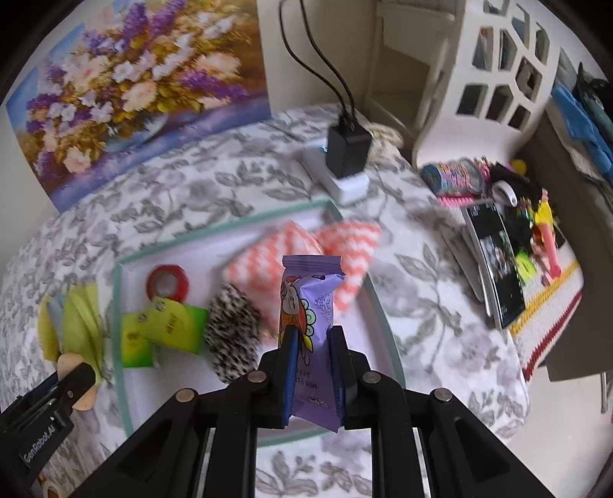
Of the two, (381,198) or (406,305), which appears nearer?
(406,305)

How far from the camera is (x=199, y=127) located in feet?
1.207

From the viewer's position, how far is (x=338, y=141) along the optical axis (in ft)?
0.790

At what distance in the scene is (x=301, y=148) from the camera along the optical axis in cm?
35.8

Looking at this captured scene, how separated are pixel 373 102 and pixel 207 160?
411 mm

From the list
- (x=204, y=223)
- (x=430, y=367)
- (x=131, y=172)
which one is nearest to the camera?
(x=430, y=367)

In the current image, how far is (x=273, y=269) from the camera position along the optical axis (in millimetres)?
203

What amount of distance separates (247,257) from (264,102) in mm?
360

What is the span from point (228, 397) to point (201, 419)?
14 millimetres

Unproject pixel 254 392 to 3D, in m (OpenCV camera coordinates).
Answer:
(-0.018, 0.040, 0.069)

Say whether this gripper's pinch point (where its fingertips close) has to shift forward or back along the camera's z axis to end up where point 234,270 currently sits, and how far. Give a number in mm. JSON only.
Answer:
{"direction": "forward", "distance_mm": 71}

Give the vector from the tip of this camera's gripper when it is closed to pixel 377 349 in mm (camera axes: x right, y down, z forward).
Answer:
(66, 43, 91)

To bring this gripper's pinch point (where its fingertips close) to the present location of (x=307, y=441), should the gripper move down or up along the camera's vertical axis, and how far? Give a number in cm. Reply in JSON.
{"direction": "down", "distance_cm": 12.9}

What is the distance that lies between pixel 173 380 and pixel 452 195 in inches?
18.65

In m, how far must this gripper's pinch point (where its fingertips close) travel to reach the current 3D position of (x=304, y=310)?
0.027

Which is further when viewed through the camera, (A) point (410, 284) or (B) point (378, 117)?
(B) point (378, 117)

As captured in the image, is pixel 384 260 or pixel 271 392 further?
pixel 384 260

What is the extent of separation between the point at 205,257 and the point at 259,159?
7.46 inches

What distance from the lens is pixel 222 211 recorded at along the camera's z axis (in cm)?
30.2

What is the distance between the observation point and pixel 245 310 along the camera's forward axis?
7.59 inches

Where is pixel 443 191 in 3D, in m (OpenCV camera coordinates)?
(0.209, -0.124, 0.314)

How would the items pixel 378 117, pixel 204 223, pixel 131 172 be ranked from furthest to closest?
1. pixel 378 117
2. pixel 131 172
3. pixel 204 223

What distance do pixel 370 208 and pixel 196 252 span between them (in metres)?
0.234

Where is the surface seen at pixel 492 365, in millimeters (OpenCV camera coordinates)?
(225, 118, 209)

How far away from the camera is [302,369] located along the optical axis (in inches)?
4.47

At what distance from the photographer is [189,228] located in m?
0.290

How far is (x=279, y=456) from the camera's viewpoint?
17.5cm
